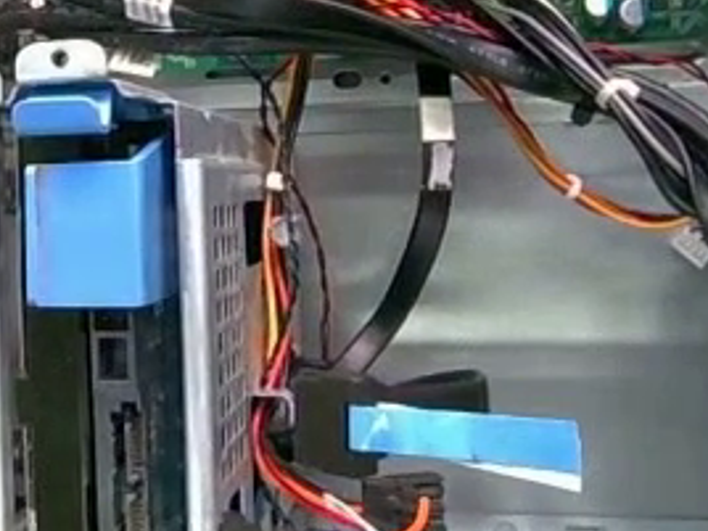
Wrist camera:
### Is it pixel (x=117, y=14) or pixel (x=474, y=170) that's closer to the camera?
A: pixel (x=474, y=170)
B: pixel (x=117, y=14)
B

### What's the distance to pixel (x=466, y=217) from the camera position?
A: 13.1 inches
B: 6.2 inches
A

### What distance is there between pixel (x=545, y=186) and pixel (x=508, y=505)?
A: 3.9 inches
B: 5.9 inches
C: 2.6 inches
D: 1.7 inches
A

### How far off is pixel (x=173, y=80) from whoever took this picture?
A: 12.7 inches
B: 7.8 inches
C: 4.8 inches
A

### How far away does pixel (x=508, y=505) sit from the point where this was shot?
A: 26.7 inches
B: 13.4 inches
B

